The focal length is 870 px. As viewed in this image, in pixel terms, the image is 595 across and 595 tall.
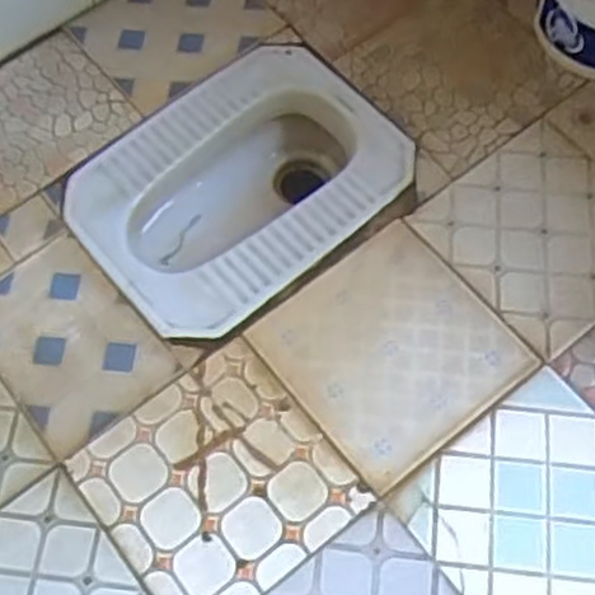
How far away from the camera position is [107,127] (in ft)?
4.401

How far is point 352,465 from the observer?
1139mm

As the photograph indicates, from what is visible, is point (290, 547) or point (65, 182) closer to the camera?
point (290, 547)

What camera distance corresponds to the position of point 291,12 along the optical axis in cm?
139.0

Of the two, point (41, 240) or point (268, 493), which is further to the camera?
point (41, 240)

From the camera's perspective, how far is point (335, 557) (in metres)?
1.092

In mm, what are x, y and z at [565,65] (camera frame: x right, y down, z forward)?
(416, -361, 1351)

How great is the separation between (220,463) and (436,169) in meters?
0.536

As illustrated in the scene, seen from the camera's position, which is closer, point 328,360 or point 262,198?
point 328,360

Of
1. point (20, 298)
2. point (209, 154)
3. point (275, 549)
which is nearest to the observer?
point (275, 549)

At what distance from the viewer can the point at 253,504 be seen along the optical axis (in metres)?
1.117

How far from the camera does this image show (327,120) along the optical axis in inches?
54.91

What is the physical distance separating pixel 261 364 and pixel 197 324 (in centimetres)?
10.6

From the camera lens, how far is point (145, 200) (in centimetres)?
127.3

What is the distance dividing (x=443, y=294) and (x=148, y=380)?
1.394 ft

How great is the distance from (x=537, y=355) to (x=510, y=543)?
256mm

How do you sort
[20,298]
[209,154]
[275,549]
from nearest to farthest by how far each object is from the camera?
[275,549] → [20,298] → [209,154]

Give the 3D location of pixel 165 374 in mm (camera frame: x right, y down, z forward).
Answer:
(-180, 105, 1184)

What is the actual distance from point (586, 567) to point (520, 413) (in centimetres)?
20.3

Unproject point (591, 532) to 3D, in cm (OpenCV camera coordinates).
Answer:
(36.9, 29.4, 110.1)

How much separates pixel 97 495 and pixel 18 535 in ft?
0.356

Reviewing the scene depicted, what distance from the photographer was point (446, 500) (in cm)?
111.7

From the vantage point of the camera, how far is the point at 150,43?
1.392m
